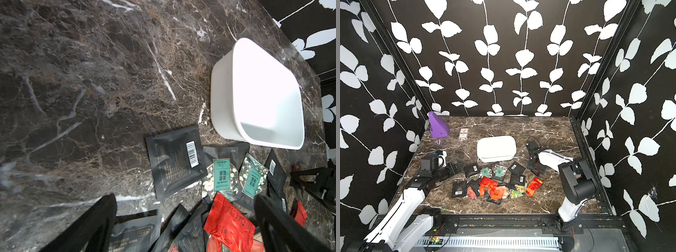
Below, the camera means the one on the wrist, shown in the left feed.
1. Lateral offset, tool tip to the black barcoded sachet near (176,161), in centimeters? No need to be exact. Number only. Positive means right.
-2
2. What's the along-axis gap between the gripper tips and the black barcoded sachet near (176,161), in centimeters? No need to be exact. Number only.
9
